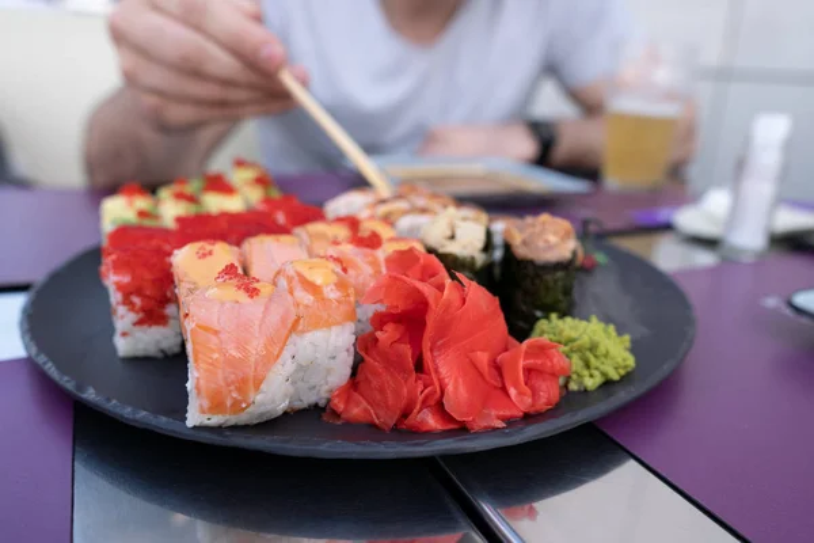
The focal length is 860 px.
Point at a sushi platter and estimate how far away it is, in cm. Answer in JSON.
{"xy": [347, 323], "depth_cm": 37.6}
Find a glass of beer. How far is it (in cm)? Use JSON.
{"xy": [645, 114], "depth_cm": 76.9}
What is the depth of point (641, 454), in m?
0.365
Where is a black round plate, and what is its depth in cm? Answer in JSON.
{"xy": [162, 382], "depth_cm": 38.3}
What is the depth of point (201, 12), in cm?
60.7
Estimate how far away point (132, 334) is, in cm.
40.2
